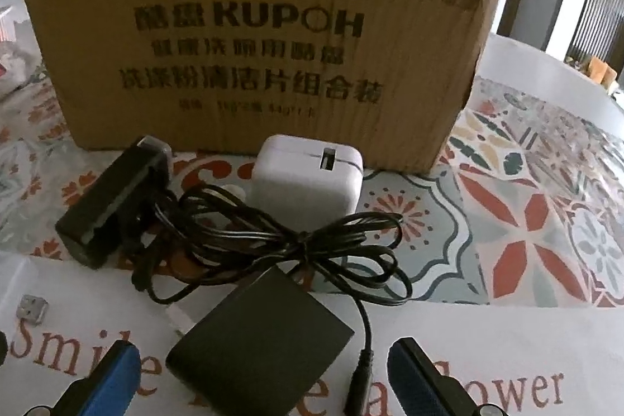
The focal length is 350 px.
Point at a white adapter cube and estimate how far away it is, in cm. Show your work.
Pixel: (310, 182)
Opposite edges: (251, 175), (360, 195)
Size in pixels = sqrt((360 - 251)**2 + (195 - 175)**2) = 111 px
Real size ~ 4.2 cm
Distance from the camera = focal length * real size / size in pixels = 350 * 4.2 / 111 = 13.2 cm
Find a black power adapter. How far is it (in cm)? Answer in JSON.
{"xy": [263, 362], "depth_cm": 9.8}
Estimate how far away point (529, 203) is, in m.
0.182
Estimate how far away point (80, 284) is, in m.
0.147
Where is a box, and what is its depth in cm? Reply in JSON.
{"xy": [257, 32], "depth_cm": 12.8}
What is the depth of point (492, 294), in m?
0.144
